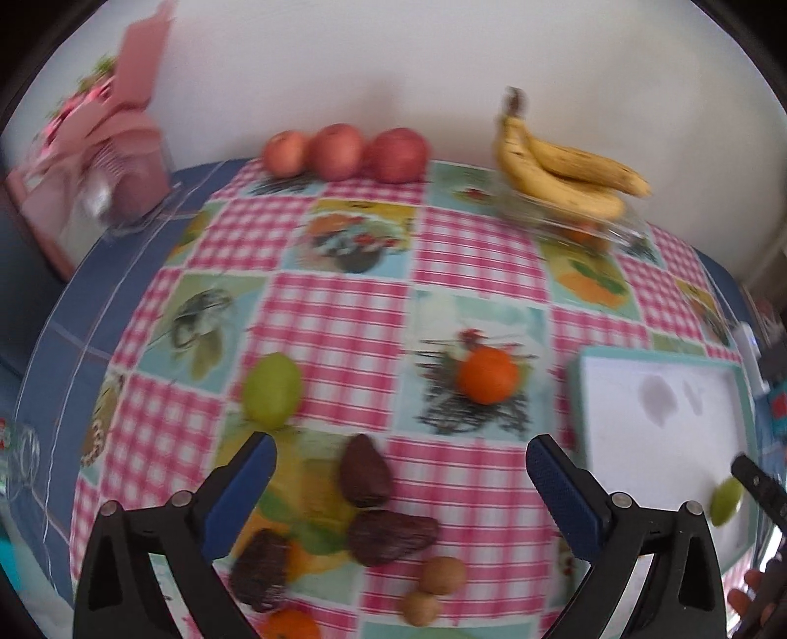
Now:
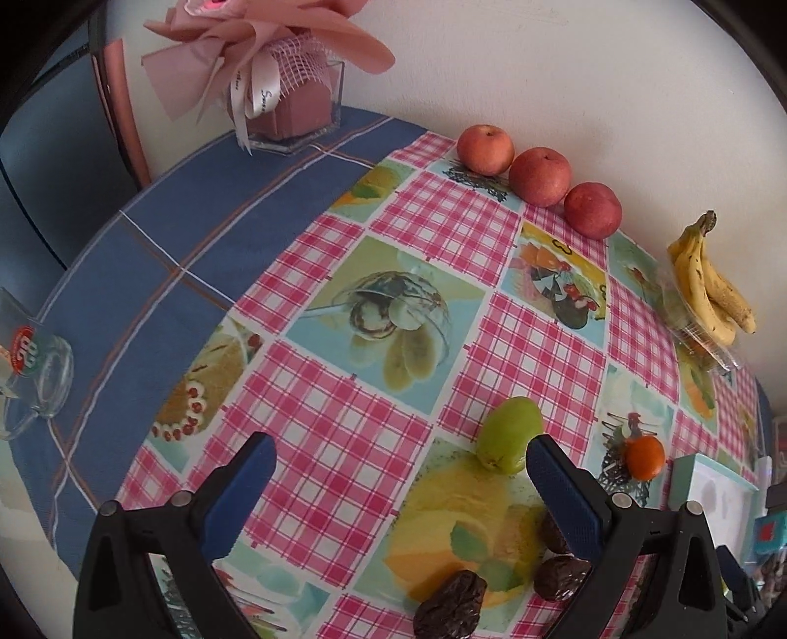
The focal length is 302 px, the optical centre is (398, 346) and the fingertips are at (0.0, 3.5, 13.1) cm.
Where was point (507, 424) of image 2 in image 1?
[261, 385]
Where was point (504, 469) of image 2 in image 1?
[269, 425]
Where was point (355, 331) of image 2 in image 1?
[174, 348]
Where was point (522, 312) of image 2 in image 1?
[301, 280]
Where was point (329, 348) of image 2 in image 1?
[160, 366]
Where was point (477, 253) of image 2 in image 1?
[263, 249]
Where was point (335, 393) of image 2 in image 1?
[164, 397]
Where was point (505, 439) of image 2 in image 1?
[261, 399]
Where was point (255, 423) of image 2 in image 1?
[125, 435]
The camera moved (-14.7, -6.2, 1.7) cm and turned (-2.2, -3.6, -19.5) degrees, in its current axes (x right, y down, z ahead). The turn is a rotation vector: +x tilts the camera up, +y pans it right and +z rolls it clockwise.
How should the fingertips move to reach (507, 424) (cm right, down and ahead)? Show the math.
Same point in image 1: (261, 385)
Lens distortion: too large to triangulate
Depth by eye ~ 16.4 cm
Right of the camera ~ 6.4 cm
Down from the camera ~ 4.6 cm
Offset = (right, down, depth) - fingertips = (6.4, 4.6, 16.4) - (0.0, 3.5, 13.1) = (6.4, 1.1, 3.3) cm
Is that point where the fingertips would close? no
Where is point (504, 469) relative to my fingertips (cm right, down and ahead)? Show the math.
Same point in image 1: (269, 425)
Lens distortion: too large to triangulate
Depth by eye ~ 15.9 cm
Right of the camera ~ 6.2 cm
Down from the camera ~ 7.2 cm
Offset = (right, down, depth) - fingertips = (6.2, 7.2, 15.9) - (0.0, 3.5, 13.1) = (6.2, 3.7, 2.8) cm
Is that point where the fingertips would close? no
